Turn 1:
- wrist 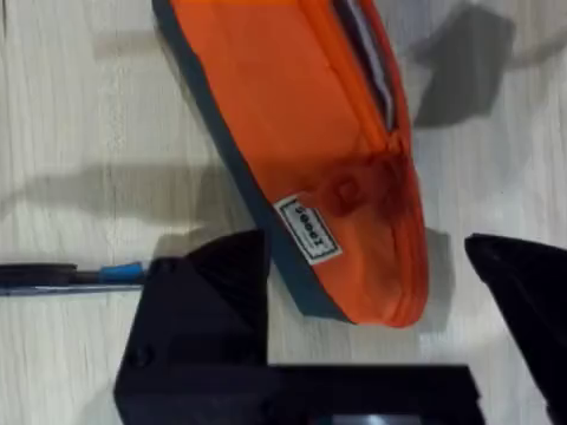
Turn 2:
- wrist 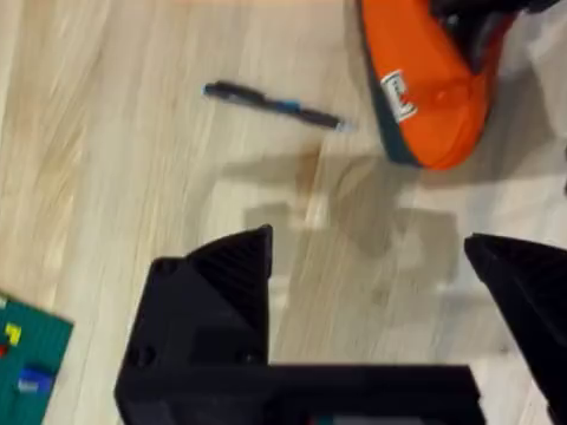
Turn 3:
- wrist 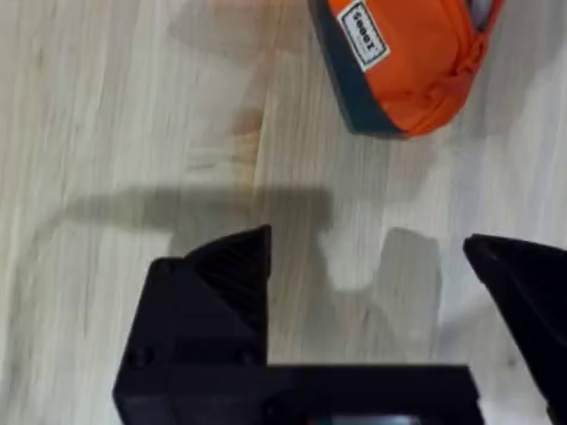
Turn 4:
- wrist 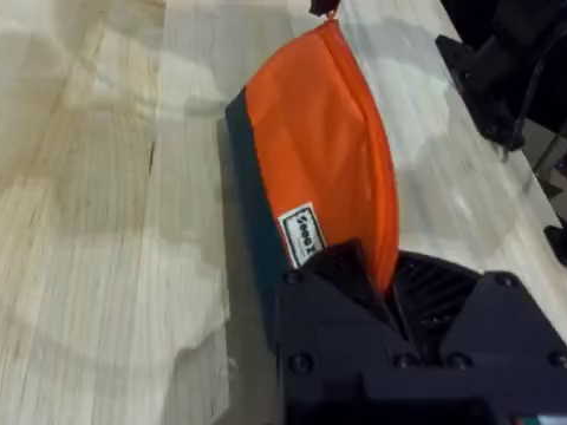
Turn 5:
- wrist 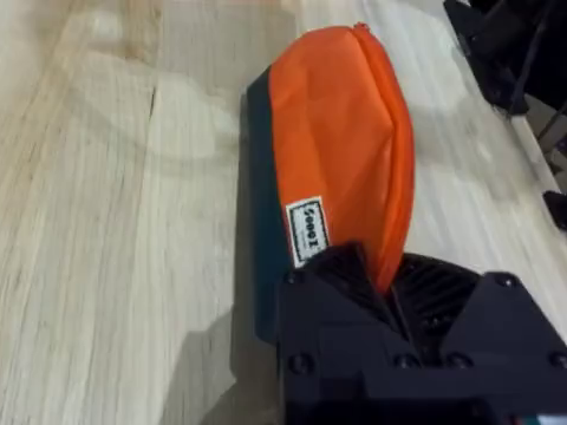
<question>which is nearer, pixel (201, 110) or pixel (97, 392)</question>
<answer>That's pixel (97, 392).</answer>
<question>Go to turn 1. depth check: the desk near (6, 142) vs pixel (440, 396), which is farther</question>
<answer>Probably the desk near (6, 142).</answer>
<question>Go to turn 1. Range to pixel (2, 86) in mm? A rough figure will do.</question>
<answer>The depth is 229 millimeters.</answer>
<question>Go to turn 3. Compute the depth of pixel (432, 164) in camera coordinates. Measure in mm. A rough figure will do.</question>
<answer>Pixel (432, 164) sits about 306 millimeters away.</answer>
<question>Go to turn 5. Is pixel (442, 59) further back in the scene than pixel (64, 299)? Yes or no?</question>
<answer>Yes</answer>
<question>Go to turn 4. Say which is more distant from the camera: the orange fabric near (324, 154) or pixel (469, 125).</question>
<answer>Pixel (469, 125) is further away.</answer>
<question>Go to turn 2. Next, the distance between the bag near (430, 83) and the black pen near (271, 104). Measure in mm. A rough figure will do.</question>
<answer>That's roughly 142 millimeters.</answer>
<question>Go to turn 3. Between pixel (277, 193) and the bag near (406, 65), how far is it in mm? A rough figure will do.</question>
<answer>111 millimeters</answer>
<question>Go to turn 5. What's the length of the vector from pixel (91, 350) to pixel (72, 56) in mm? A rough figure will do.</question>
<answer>~183 millimeters</answer>
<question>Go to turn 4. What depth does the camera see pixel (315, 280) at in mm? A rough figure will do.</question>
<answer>Roughly 157 millimeters.</answer>
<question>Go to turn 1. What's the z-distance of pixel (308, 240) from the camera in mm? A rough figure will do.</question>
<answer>Depth: 214 millimeters.</answer>
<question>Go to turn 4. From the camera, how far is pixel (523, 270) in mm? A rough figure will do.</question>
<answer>Approximately 389 millimeters.</answer>
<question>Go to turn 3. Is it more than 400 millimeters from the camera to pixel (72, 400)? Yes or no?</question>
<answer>No</answer>
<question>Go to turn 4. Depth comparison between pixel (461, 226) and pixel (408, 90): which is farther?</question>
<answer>Probably pixel (408, 90).</answer>
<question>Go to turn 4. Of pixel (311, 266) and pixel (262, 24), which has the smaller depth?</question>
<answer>Looks like pixel (311, 266).</answer>
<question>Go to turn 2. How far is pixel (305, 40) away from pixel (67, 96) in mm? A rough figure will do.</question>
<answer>Around 238 millimeters, point to point.</answer>
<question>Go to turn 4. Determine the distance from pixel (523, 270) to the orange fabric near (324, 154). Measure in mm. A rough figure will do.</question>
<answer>~276 millimeters</answer>
